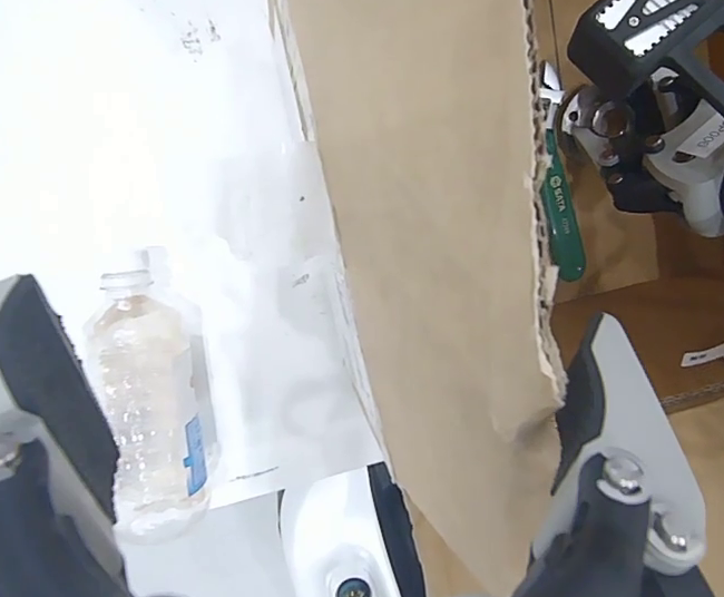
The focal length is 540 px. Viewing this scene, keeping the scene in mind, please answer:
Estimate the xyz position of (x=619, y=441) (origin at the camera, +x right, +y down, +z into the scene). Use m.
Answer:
(0.046, 0.025, 0.097)

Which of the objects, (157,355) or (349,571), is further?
(349,571)

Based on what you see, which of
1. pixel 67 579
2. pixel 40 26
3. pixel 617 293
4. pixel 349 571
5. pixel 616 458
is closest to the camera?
pixel 67 579

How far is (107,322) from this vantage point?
0.339 metres

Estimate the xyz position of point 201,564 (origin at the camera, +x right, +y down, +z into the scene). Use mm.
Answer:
(-310, 513, 1000)

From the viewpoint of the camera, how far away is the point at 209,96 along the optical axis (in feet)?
1.094

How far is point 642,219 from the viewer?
1.305 feet

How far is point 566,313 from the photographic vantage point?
37.3 cm

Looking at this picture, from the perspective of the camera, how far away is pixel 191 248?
34.8cm

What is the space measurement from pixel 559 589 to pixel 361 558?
0.719m

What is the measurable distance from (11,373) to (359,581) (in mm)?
731

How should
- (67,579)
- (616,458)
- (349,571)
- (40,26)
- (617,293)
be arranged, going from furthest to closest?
(349,571), (617,293), (40,26), (616,458), (67,579)

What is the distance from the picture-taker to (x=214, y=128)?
13.28 inches

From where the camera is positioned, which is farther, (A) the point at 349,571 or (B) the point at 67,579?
(A) the point at 349,571

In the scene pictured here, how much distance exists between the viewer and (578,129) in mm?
347

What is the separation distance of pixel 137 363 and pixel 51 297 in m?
0.073

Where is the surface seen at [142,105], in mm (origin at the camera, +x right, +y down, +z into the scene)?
(-140, -123, 327)

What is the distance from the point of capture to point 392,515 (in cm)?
73.1

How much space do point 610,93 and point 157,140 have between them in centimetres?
25.9

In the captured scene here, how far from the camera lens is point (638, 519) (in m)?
0.082

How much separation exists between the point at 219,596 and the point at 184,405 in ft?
2.857

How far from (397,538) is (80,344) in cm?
54.2

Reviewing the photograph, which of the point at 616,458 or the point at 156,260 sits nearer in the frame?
the point at 616,458
